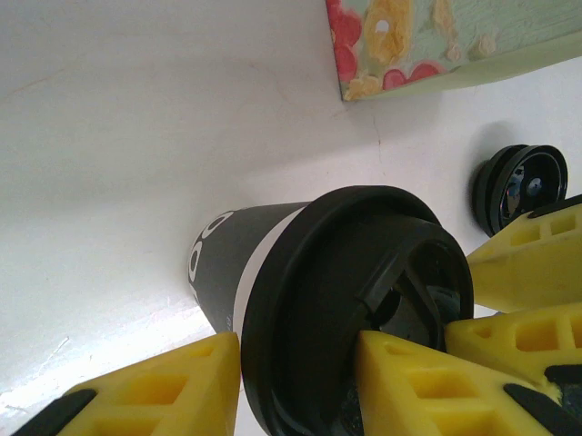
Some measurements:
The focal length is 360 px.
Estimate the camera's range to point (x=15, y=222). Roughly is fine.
6 in.
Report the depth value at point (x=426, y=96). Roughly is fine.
11 in.
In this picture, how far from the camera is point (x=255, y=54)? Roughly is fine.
8 in.
